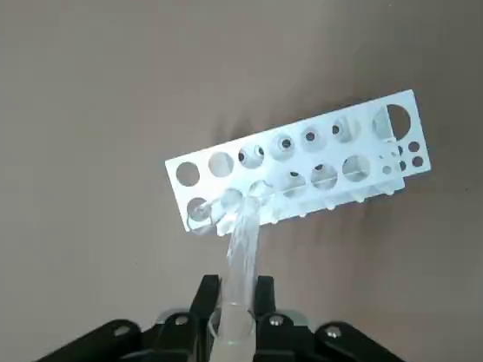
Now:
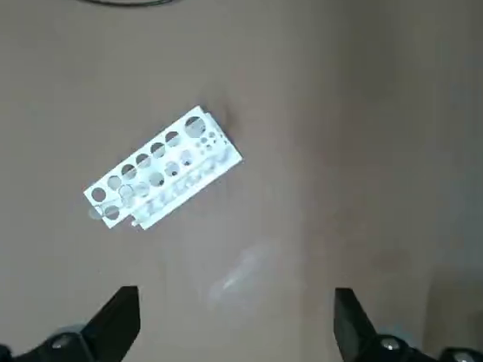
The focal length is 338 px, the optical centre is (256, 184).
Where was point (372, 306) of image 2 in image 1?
out of view
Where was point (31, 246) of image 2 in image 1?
[55, 198]
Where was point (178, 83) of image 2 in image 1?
[353, 40]
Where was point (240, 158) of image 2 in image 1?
[400, 184]
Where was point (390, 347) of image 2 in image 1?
on the gripper
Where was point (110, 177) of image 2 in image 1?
[218, 154]
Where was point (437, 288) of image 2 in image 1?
out of view
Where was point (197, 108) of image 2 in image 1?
[410, 93]
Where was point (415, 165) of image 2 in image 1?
out of view
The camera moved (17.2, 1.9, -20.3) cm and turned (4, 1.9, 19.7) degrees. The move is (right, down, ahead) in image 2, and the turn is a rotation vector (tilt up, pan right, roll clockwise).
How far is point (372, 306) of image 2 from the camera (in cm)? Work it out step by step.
Match in image 1: out of view, so can't triangulate
Depth by eye ≈ 60.5 cm
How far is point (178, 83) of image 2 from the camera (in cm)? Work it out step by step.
Match in image 1: (353, 40)
Lens distortion: small
Corrected for the turn = (353, 40) rotated by (-4, -1.9, -19.7) degrees = (290, 46)
Parallax in x = 290 − 178 = 112 px
Pixels from centre = 290 − 256 = 34 px
Depth = (focal length × move right − pixels from centre × move ahead) / parallax = (338 × 17.2 − 34 × (-20.3)) / 112 = (5813.6 − (-690.2)) / 112 = 6503.8 / 112 = 58.1 cm
